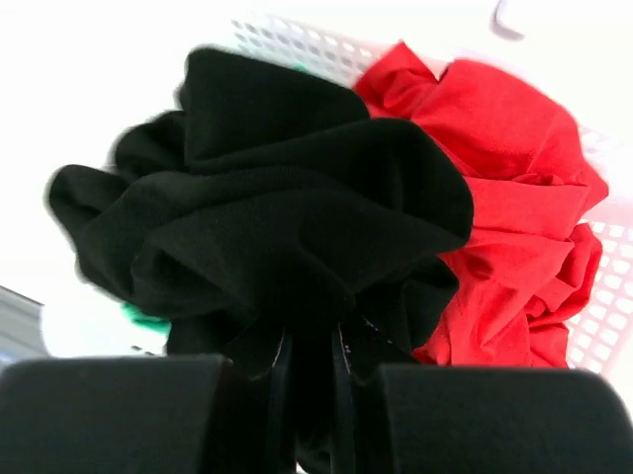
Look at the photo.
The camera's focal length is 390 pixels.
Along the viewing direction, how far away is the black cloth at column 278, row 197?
Depth: 0.098 m.

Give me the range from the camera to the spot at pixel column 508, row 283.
0.197 m from the camera.

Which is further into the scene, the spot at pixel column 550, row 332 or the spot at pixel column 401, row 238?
Probably the spot at pixel column 550, row 332.

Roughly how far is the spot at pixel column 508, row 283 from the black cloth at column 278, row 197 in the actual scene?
I'd say 0.150 m.

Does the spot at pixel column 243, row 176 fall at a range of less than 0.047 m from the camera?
no

